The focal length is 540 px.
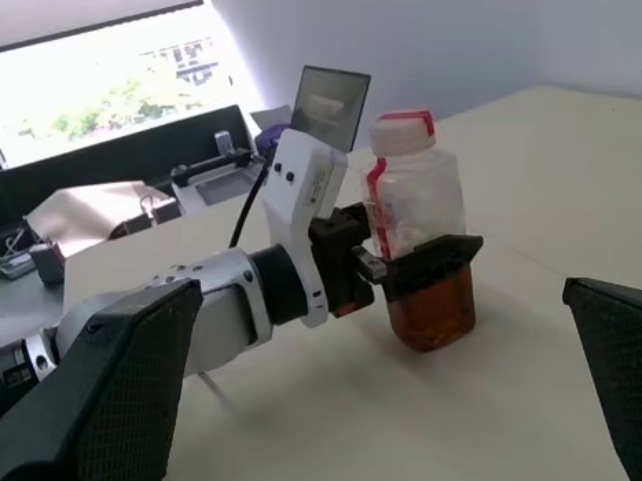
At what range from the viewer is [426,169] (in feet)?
1.050

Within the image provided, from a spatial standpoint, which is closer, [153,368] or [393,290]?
[153,368]

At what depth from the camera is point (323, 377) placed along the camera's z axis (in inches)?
14.82

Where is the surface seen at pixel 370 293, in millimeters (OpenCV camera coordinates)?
(31, 34, 348)

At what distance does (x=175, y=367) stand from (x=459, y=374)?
296mm

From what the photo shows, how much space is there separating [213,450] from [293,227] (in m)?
0.153

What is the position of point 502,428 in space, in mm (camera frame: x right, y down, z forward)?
(104, 109, 310)

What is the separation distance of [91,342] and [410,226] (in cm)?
27.2

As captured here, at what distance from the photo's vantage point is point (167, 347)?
0.085 metres

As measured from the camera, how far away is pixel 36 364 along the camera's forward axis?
0.933ft

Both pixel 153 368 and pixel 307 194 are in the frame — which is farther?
pixel 307 194

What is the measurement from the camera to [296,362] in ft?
1.293

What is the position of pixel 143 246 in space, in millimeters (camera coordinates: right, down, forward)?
(-213, 8, 652)

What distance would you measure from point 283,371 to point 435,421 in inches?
4.55

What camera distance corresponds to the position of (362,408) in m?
0.344

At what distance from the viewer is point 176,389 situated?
0.089 metres

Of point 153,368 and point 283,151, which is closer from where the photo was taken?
point 153,368

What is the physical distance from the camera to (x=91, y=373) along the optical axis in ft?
0.215

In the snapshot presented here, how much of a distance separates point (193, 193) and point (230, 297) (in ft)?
3.021

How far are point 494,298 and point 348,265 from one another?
0.148 metres

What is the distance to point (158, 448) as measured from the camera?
7.9 cm
